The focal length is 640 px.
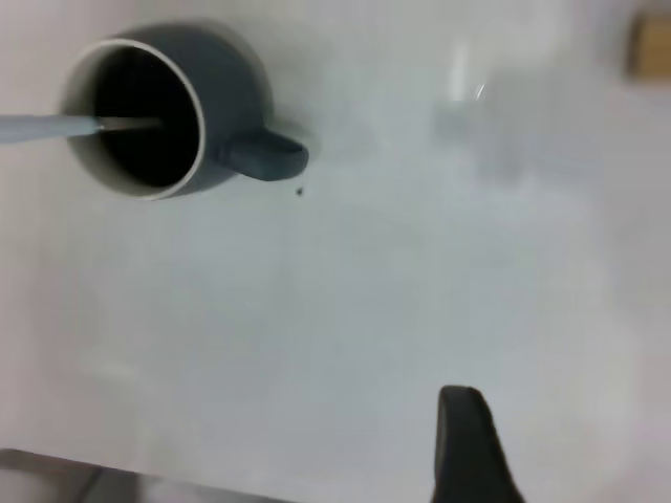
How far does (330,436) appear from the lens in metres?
0.47

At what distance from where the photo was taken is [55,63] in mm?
416

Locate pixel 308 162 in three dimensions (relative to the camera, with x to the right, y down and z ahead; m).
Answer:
(-0.014, -0.060, 0.402)

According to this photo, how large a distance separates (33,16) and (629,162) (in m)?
0.37

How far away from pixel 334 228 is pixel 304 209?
24mm

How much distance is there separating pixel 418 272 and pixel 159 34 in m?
0.21

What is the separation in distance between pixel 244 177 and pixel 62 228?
14.5 cm

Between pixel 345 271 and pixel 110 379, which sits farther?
pixel 110 379

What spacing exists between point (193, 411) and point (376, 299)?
173 millimetres

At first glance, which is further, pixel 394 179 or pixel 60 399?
pixel 60 399

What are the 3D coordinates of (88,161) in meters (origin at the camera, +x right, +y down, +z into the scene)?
(-0.129, -0.051, 0.340)

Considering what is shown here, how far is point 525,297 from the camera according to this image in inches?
15.94

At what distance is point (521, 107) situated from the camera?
14.36 inches

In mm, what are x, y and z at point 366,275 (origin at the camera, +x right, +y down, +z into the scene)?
(23, 12, 422)

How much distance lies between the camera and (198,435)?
0.49 m

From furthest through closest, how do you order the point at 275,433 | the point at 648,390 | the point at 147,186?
1. the point at 275,433
2. the point at 648,390
3. the point at 147,186

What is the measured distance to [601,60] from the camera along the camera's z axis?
1.138 feet

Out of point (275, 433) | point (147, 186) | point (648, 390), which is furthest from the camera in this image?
point (275, 433)

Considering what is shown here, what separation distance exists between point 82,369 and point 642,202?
0.41 meters

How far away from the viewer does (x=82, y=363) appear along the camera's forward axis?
0.49 m

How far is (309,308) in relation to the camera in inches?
17.28

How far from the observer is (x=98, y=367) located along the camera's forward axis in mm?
492
